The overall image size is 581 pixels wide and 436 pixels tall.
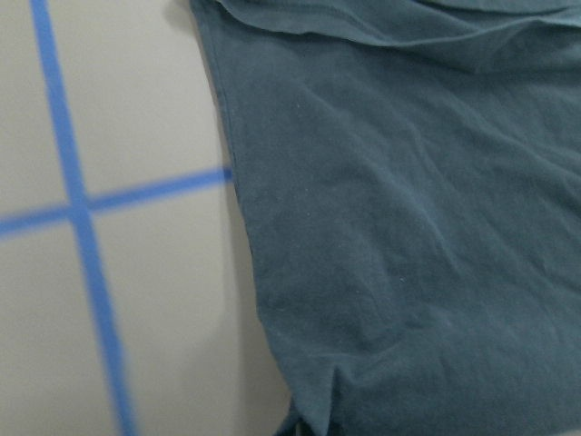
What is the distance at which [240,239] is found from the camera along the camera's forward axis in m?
0.223

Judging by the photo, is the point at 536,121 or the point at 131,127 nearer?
the point at 131,127

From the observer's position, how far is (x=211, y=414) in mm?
192

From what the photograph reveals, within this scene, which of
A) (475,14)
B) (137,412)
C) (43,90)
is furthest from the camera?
(475,14)

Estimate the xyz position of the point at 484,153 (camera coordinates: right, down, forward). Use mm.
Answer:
(123, -43, 268)

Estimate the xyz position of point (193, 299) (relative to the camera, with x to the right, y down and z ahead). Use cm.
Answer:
(-4.8, 3.9, 20.8)

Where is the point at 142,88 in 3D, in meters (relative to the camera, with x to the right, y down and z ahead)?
(-0.087, -0.077, 0.247)

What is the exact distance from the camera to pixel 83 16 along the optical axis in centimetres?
25.8

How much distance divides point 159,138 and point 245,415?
0.152 metres

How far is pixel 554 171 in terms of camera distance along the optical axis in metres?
0.274

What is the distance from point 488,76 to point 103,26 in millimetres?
258

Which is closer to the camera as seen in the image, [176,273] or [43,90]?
[176,273]

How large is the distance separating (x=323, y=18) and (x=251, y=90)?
77 millimetres

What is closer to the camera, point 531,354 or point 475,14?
point 531,354

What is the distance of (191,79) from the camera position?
0.256m

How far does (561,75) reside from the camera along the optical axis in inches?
12.31

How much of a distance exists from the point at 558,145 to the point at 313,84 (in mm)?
172

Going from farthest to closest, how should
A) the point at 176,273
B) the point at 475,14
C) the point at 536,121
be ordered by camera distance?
the point at 475,14, the point at 536,121, the point at 176,273

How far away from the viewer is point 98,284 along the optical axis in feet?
0.669

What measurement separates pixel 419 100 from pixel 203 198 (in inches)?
6.08

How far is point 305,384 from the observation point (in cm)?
19.9

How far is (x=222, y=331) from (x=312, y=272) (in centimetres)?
5.4

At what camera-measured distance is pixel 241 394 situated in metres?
0.197
